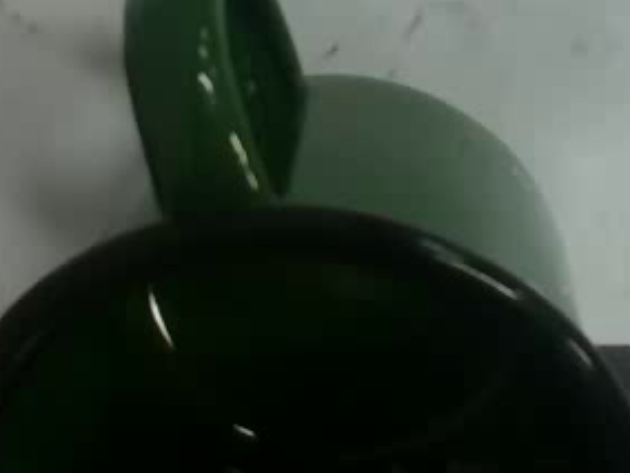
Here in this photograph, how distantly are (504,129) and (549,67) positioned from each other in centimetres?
1.5

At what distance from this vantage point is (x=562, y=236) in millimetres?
259

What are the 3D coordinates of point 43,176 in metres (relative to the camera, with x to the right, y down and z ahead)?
(-0.053, -0.012, 0.264)

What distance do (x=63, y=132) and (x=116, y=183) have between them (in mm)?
14

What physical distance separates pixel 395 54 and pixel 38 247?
8.0 centimetres

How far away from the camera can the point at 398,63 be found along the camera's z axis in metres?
0.255

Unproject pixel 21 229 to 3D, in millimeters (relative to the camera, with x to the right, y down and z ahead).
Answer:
(-58, -1, 267)

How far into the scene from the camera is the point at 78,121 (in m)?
0.261

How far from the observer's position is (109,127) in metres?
0.261

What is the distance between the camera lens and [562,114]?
10.05 inches

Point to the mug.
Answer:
[311, 376]

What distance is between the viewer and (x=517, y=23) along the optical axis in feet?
0.827

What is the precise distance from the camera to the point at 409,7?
25.3cm

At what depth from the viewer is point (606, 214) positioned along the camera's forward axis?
259mm
